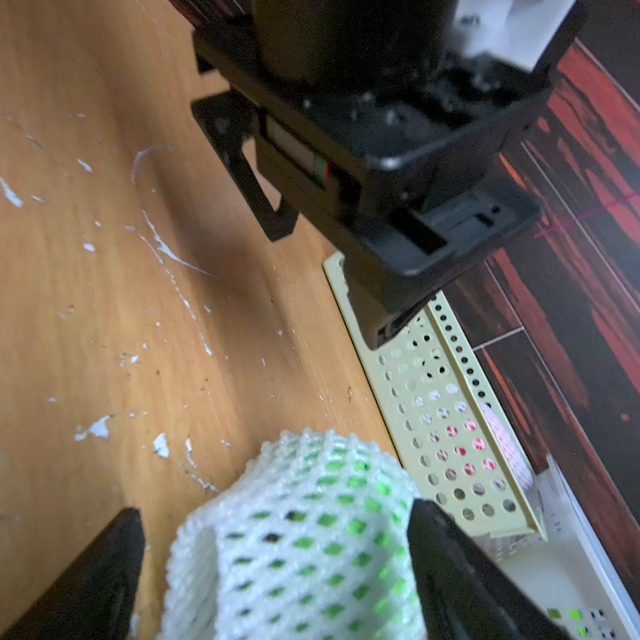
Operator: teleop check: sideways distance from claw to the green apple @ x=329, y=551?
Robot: right by 1.6 cm
